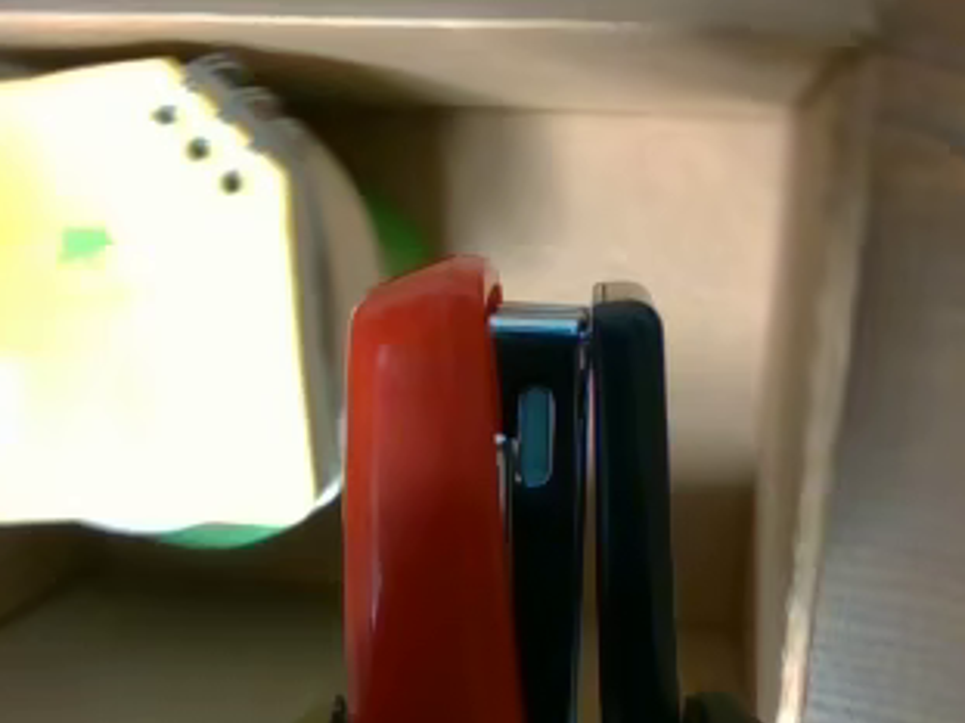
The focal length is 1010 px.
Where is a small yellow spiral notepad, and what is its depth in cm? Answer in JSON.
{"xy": [134, 252], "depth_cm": 16.9}
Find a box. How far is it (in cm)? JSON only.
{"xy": [563, 29], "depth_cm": 14.8}
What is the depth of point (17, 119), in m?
0.17
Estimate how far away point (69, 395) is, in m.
0.18
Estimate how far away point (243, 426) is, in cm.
17.0
